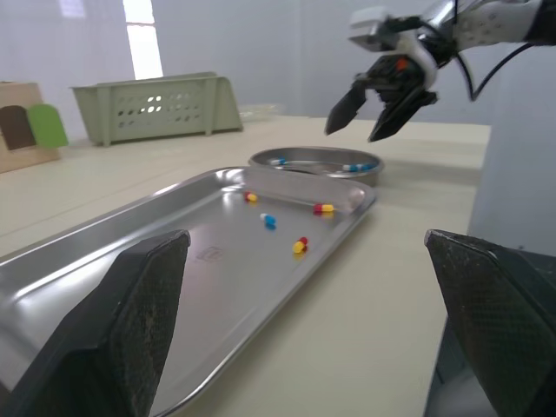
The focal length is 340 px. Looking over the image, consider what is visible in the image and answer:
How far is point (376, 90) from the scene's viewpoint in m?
0.402

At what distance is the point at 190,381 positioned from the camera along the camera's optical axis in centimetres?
14.6

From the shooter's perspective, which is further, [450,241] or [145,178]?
[145,178]

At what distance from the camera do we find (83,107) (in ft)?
2.055

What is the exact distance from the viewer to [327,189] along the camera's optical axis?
35.3 cm

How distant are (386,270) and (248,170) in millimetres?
211

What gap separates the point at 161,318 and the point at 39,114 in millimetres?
633

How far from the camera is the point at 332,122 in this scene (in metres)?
0.437

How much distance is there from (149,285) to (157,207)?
0.969 feet

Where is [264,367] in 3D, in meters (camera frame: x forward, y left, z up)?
(0.176, 0.010, -0.082)

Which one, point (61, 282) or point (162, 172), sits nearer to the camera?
point (61, 282)

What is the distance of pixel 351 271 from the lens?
253 millimetres

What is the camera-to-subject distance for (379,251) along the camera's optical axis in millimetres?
277

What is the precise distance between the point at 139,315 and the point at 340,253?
22.3 centimetres

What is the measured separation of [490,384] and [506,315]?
0.018 meters

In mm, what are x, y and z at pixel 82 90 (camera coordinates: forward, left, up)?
(613, 369, 216)

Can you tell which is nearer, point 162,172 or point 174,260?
point 174,260

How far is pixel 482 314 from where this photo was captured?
0.075m

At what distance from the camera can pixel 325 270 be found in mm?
254

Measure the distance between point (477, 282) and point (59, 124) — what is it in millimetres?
671

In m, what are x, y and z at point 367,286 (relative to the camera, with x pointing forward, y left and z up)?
(0.237, -0.058, -0.054)

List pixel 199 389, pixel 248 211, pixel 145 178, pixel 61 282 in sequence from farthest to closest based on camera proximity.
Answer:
pixel 145 178
pixel 248 211
pixel 61 282
pixel 199 389

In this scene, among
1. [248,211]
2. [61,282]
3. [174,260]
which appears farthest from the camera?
[248,211]
